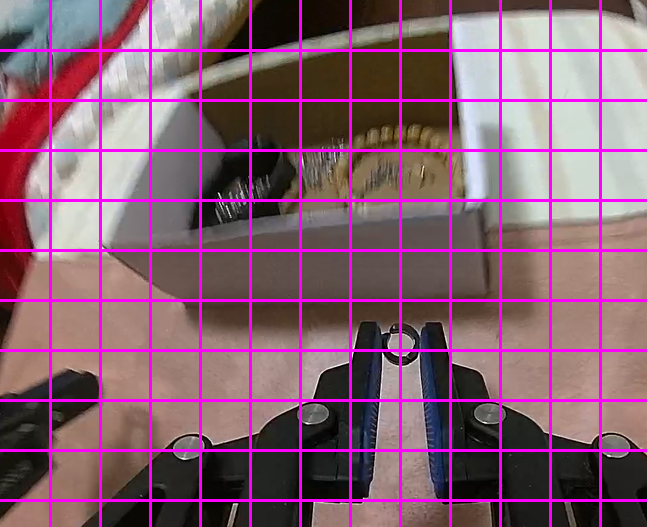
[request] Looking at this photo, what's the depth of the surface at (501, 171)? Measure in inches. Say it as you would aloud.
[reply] eight inches
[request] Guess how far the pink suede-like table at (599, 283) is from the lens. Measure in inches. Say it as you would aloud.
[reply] six inches
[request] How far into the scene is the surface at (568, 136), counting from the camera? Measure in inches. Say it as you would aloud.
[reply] seven inches
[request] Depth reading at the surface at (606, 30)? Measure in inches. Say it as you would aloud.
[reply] eight inches
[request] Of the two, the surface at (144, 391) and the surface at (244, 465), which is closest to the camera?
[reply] the surface at (244, 465)
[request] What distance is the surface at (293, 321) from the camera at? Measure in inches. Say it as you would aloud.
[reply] eight inches
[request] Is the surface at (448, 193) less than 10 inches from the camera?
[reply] yes
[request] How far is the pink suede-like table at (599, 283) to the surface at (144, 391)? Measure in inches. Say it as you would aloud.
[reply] ten inches
